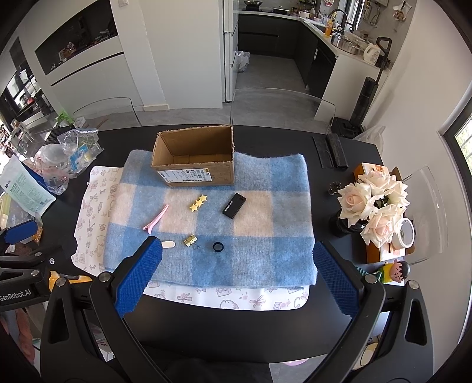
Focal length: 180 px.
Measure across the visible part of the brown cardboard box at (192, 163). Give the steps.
Actual size ≈ 15.7 cm
Endpoints: (191, 127), (193, 186)
Apparent size = √((193 − 191)² + (186 − 127)²) = 59 px
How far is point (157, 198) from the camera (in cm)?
48.7
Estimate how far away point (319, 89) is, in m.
1.507
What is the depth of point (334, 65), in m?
1.110
